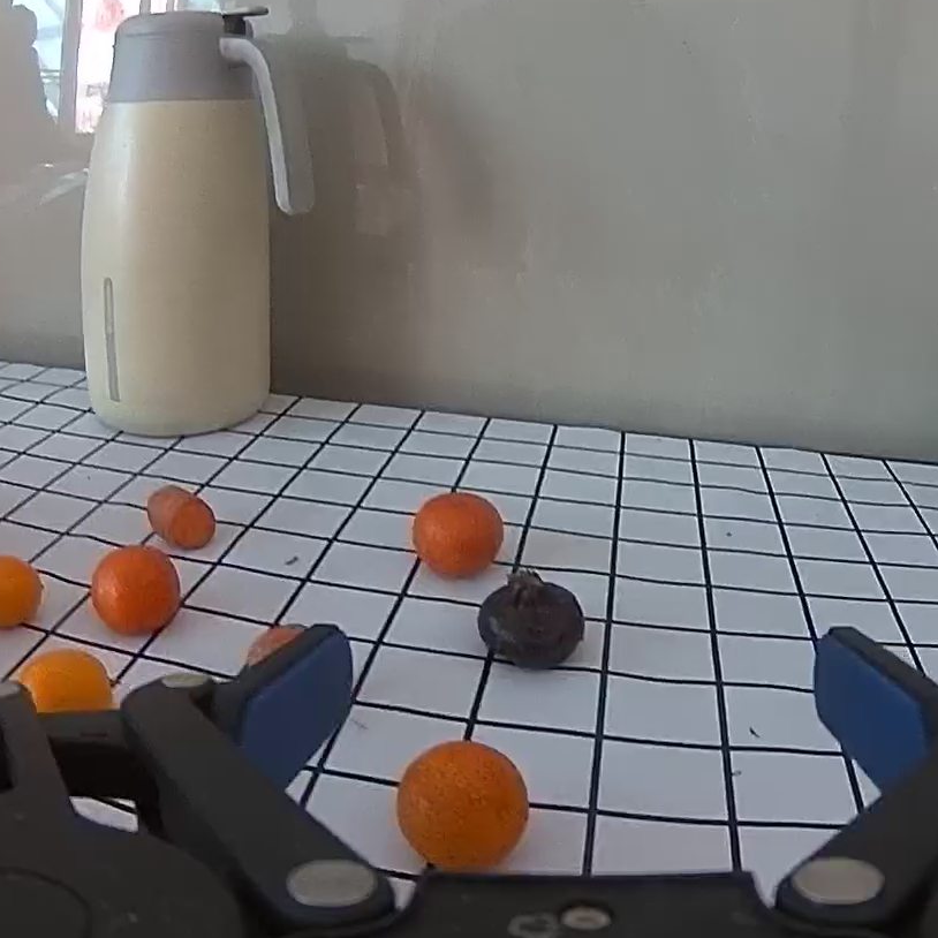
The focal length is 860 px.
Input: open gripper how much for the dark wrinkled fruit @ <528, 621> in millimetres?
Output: I'd put it at 42 mm.
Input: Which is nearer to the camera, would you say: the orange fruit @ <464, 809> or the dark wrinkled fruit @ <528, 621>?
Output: That's the orange fruit.
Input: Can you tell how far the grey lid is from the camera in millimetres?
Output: About 453 mm from the camera.
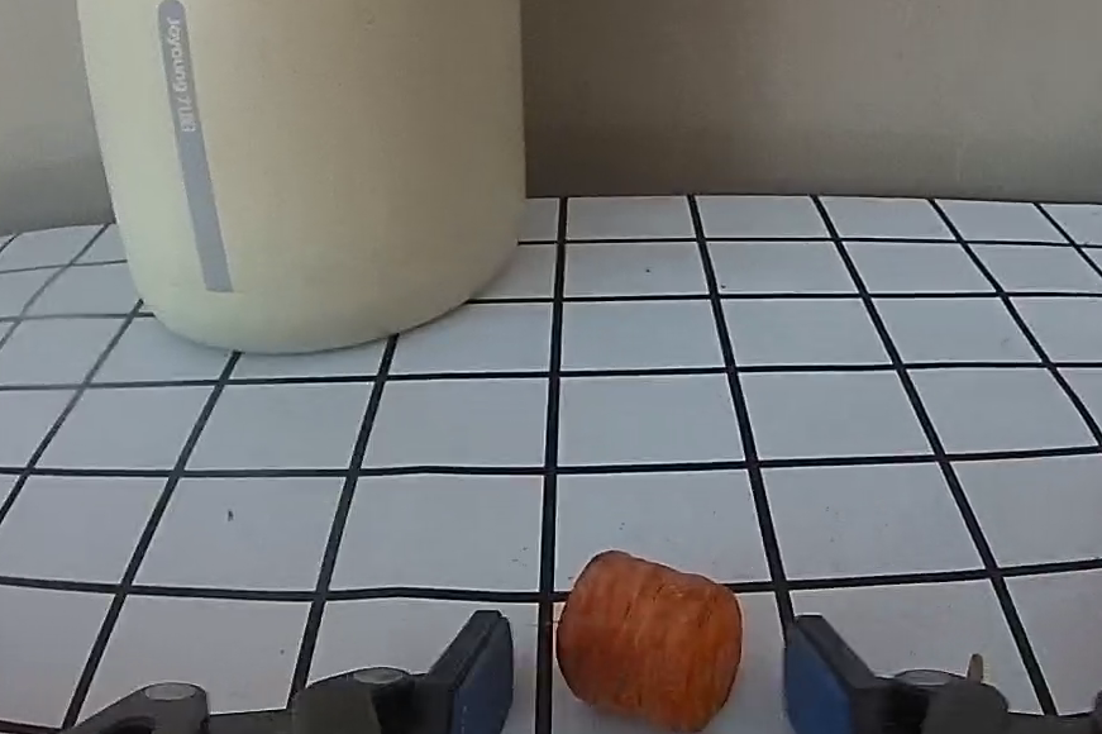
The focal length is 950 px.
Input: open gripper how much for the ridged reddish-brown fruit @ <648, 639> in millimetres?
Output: I'd put it at 32 mm.
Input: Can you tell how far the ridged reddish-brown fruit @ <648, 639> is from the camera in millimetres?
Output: About 154 mm from the camera.
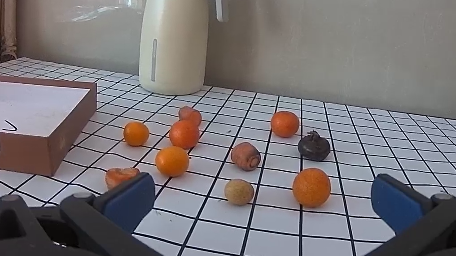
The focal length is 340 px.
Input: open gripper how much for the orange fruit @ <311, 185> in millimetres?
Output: I'd put it at 39 mm.
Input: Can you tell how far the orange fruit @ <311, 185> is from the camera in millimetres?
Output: About 324 mm from the camera.
